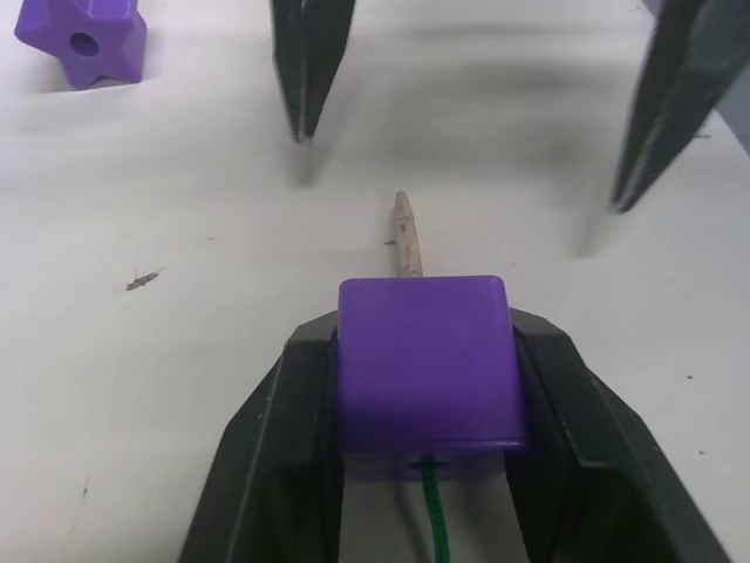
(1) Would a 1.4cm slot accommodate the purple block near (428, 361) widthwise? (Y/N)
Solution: N
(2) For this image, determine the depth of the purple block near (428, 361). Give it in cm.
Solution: Approximately 7.1cm
